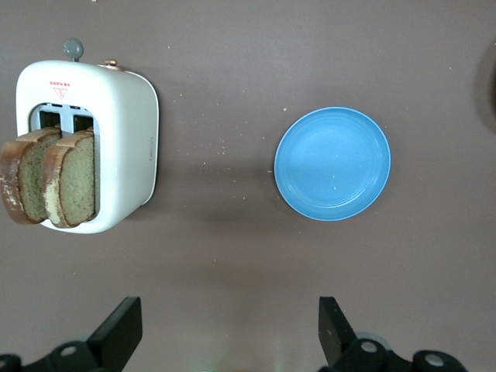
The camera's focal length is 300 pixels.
The plate at <333, 155> has a width of 0.199 m.
Of the plate at <333, 155> and the slice at <21, 156>, the shallower in depth is the slice.
Taking depth into account, the plate at <333, 155> and the slice at <21, 156> are 0.444 m apart.
